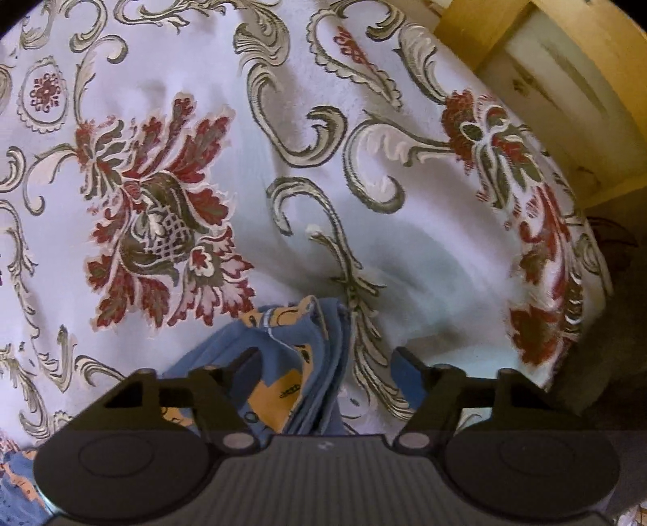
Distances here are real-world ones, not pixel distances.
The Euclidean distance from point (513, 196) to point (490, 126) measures 4.2 cm.
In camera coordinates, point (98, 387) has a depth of 16.8 cm.
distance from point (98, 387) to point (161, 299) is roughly 9.4 cm
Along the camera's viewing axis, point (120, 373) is 17.3 cm out.
